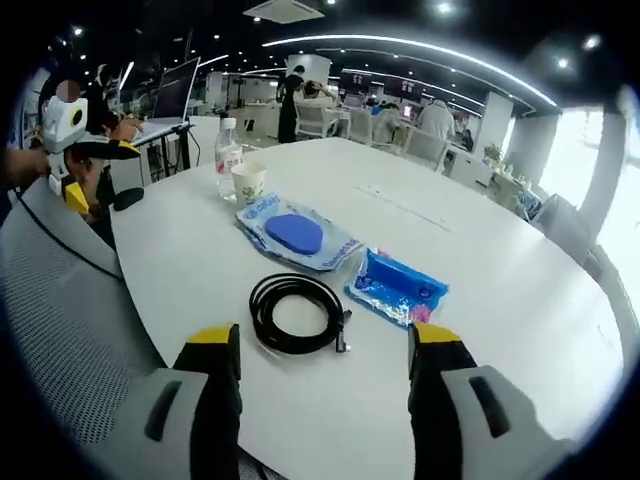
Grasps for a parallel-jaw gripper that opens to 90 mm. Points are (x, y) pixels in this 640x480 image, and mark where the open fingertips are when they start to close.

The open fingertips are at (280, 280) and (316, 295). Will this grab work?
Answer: No

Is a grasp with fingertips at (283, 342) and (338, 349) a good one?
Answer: No

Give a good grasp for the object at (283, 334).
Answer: [[243, 321], [287, 323]]

